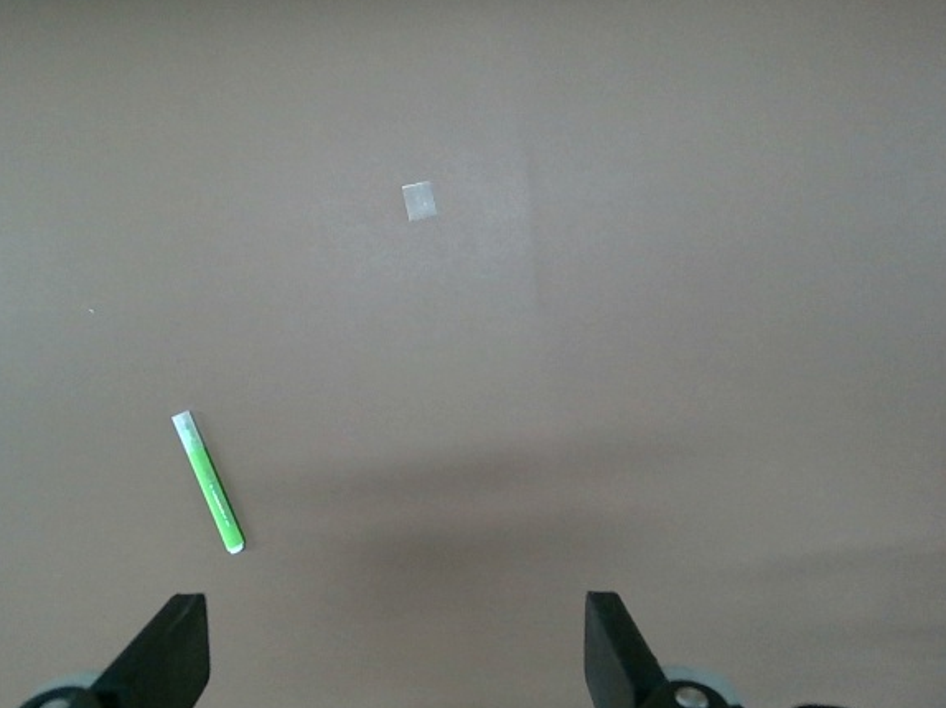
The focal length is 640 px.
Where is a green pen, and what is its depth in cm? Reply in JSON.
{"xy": [187, 427], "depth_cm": 56.1}
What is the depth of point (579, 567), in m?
0.55
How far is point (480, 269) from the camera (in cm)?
54.0
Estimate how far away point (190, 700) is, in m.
0.14
